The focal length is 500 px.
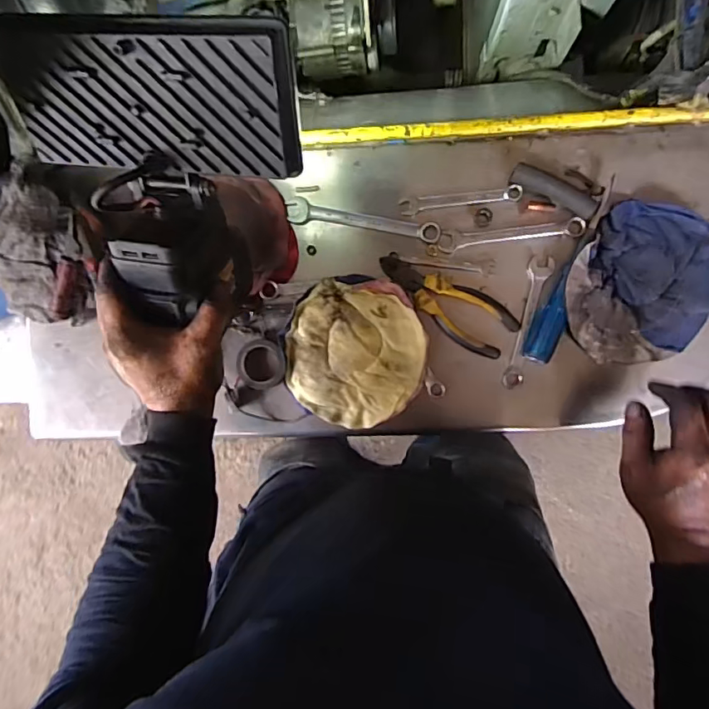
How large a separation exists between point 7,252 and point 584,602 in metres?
1.492

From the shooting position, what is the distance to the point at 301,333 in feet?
1.784

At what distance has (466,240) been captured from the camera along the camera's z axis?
53.4 cm

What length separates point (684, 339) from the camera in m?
0.516

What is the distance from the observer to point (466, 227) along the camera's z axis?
21.00 inches

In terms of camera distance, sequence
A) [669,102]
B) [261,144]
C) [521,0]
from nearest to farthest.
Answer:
[261,144] < [669,102] < [521,0]

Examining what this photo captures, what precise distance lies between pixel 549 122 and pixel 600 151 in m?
0.064

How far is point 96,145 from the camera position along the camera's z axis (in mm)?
387

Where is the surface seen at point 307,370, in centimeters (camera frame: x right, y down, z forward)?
(-5.2, 1.8, 55.1)

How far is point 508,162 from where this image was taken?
52.8cm

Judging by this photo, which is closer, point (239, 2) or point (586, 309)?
point (586, 309)

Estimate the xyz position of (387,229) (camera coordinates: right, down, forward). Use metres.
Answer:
(0.035, -0.135, 0.538)

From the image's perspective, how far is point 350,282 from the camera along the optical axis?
1.776 feet

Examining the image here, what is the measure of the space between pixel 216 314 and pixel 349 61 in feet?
1.816

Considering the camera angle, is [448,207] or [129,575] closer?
[129,575]

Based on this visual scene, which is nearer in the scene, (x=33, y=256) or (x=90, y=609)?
(x=90, y=609)

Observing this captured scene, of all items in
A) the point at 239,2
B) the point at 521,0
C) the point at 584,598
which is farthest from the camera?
the point at 584,598

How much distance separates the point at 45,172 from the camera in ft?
1.871

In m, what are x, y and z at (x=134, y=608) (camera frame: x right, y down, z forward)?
(-0.165, 0.191, 0.375)

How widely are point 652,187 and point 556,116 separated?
12.5cm

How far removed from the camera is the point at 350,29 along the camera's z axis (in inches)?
28.54

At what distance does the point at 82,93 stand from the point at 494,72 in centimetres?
71.0

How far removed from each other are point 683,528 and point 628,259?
258 mm
